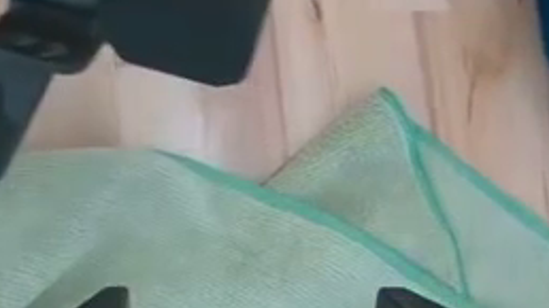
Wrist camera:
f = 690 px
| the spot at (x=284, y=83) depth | 333 mm |
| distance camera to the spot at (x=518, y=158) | 368 mm |
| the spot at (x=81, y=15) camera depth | 186 mm |
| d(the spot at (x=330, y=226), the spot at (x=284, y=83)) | 72 mm |
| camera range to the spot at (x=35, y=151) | 287 mm |
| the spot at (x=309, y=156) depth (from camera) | 329 mm |
